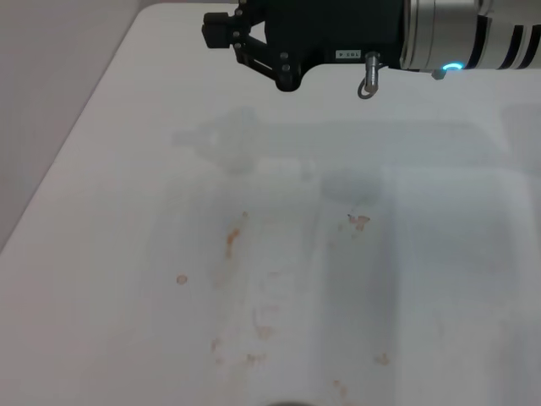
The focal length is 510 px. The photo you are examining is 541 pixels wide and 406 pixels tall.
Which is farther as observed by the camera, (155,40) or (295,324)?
(155,40)

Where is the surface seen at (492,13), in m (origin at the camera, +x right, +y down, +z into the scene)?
(0.135, -0.113, 0.308)

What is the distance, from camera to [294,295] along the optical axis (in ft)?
1.312

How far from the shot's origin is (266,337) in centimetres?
38.0

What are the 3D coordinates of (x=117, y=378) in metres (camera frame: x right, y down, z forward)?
(-0.105, 0.124, 0.371)

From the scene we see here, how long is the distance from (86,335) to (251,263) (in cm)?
13.7

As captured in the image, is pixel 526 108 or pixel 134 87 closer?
pixel 526 108

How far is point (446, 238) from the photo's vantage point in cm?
42.0

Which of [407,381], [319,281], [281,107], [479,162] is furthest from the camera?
[281,107]

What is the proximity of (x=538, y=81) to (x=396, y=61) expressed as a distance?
0.273 meters

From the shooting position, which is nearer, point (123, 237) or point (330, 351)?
point (330, 351)

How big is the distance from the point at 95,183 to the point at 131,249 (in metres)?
0.093

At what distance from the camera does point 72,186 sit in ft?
1.621

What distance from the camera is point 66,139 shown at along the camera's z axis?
53.5 centimetres

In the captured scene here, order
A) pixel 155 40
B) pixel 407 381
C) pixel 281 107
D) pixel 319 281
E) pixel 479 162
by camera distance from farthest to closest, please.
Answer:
1. pixel 155 40
2. pixel 281 107
3. pixel 479 162
4. pixel 319 281
5. pixel 407 381

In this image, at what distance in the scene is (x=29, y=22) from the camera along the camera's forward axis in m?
0.465

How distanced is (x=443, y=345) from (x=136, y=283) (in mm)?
238

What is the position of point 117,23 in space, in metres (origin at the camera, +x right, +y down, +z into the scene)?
(-0.178, -0.220, 0.627)

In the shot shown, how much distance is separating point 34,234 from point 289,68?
275 millimetres

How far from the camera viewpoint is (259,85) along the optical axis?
0.565 metres

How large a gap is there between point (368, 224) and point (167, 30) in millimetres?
378

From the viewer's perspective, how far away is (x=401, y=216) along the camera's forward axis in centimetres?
43.8

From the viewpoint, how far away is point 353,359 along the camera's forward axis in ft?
1.195
